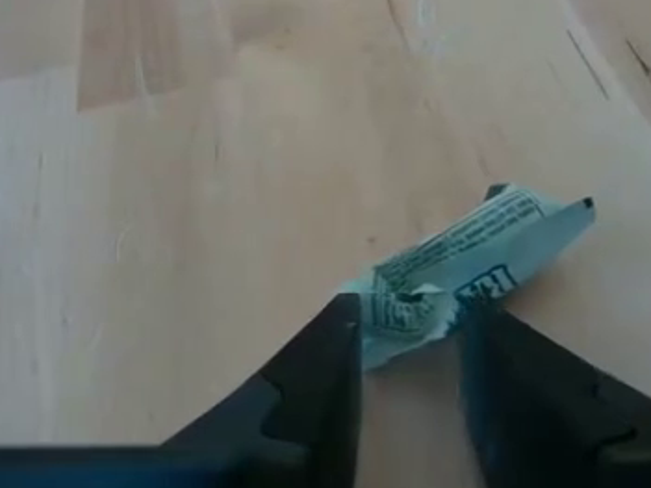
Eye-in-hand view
Query: how far away is the spot at [104, 305] from the camera in this shot
A. 31 inches B. 9 inches C. 17 inches D. 5 inches
Result: D
Query: how far is it the spot at [551, 457] to the spot at [86, 164]
A. 5 inches B. 11 inches C. 7 inches D. 17 inches
Result: A
Query: Of the spot at [551, 457] and the spot at [642, 364], which has the smaller depth?
A. the spot at [642, 364] B. the spot at [551, 457]
Result: B
Query: what depth is the spot at [86, 164] at
A. 8 inches B. 6 inches
Result: B
Query: Along the viewing direction, how far away is the spot at [219, 32]?
A. 4 inches B. 10 inches C. 14 inches D. 7 inches
Result: D
